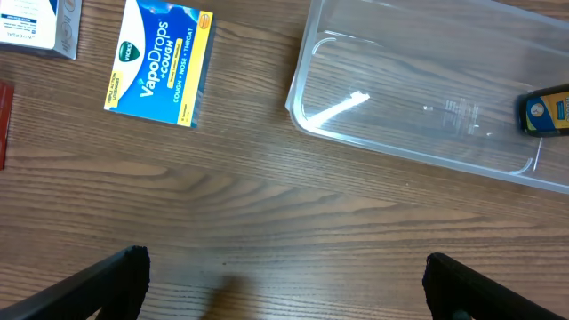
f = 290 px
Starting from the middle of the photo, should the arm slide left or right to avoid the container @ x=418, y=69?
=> left
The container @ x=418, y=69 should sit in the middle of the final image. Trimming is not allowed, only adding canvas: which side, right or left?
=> right
